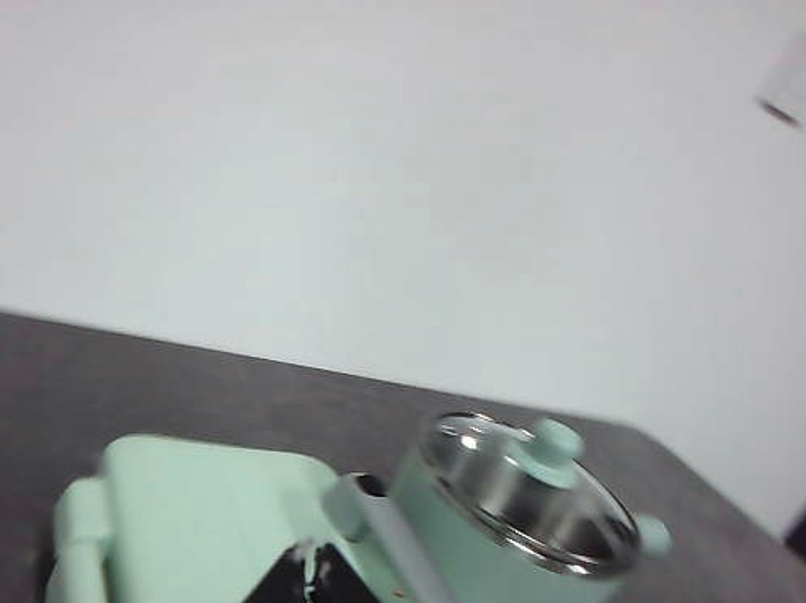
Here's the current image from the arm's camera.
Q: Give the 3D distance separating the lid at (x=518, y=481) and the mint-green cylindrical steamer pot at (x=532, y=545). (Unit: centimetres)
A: 6.6
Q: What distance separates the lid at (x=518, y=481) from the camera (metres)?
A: 0.479
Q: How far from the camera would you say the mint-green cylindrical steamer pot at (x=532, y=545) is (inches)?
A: 16.6
